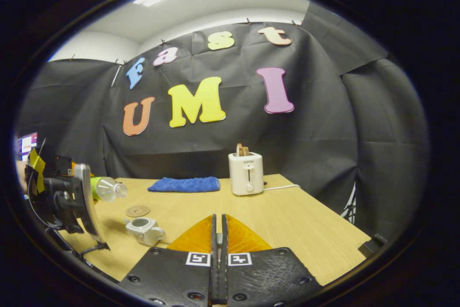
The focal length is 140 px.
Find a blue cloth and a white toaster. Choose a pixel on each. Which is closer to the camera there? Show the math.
Blue cloth: pixel (195, 185), depth: about 64.9 cm
White toaster: pixel (246, 165), depth: about 49.3 cm
Depths: 49.3 < 64.9
Closer to the camera: white toaster
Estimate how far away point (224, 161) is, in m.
0.751
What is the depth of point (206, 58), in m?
0.752
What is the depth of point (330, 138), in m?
0.551
